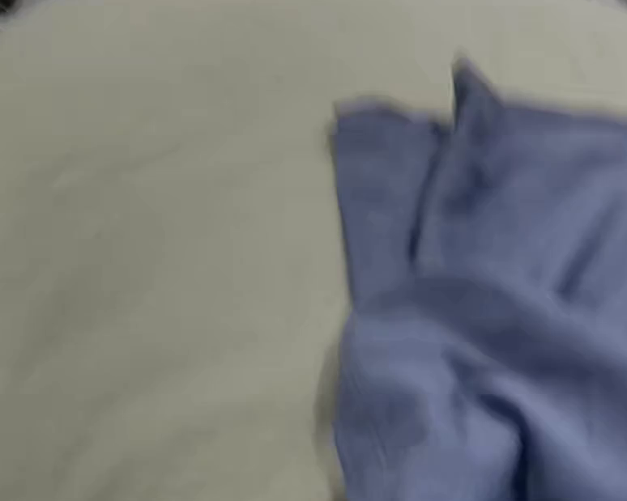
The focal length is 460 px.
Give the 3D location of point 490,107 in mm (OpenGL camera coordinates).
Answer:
(114, 105, -300)

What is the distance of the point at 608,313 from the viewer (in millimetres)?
174

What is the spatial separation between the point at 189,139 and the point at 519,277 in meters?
0.218

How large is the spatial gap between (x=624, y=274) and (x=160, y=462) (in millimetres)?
221

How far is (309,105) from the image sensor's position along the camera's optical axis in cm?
31.5

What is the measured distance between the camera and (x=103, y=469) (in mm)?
147

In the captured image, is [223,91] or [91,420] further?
[223,91]

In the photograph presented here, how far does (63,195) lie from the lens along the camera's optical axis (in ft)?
0.901

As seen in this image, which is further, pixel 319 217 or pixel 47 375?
pixel 319 217

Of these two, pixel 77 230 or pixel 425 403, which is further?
pixel 77 230

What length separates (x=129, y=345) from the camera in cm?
18.5

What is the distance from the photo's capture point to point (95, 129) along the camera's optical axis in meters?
0.334

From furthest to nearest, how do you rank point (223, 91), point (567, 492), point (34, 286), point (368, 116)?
1. point (223, 91)
2. point (368, 116)
3. point (34, 286)
4. point (567, 492)

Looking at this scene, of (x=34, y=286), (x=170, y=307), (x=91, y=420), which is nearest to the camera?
(x=91, y=420)

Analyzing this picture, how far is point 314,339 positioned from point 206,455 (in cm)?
6.0

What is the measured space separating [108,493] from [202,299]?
8.8 cm

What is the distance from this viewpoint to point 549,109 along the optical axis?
0.316 m

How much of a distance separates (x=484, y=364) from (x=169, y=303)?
135mm

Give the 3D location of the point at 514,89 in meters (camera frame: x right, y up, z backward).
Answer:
(0.149, 0.138, -0.339)

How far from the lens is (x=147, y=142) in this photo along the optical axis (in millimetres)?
303

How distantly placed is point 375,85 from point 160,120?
15.4 cm

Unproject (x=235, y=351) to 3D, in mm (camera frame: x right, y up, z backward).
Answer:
(-31, -38, -177)

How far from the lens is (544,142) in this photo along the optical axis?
27.8cm
